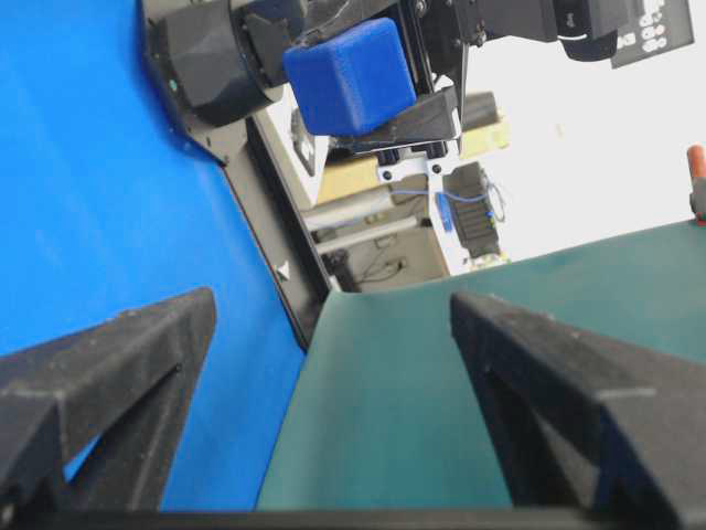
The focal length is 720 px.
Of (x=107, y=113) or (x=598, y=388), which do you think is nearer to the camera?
(x=598, y=388)

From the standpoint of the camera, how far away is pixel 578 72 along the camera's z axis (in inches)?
107.12

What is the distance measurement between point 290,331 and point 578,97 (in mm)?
2251

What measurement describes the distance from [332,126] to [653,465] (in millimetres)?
253

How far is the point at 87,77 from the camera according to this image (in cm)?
59.5

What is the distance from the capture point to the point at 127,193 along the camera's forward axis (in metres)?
0.610

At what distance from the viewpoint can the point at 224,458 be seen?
65.7cm

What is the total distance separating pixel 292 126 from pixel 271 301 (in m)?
0.496

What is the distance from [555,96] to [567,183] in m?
0.359

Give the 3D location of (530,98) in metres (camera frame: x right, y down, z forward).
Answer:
(0.703, -0.682, 2.778)

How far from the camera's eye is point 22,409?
85mm

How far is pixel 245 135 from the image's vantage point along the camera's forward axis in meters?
0.840

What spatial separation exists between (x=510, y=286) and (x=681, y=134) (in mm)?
2219

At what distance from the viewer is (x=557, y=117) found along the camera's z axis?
2797mm

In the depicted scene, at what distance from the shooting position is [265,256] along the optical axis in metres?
0.840

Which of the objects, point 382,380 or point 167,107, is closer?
point 167,107

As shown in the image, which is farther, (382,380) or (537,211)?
(537,211)

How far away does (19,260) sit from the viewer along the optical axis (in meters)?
0.471

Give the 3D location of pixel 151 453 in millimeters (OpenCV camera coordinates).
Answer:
(-34, 31, 123)

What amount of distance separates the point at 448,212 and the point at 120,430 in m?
2.671

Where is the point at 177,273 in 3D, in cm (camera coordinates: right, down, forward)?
(-15.7, -0.1, 65.5)

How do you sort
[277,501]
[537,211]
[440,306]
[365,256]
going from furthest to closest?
[365,256], [537,211], [440,306], [277,501]

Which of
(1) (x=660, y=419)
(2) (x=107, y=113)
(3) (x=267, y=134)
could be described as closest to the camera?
(1) (x=660, y=419)
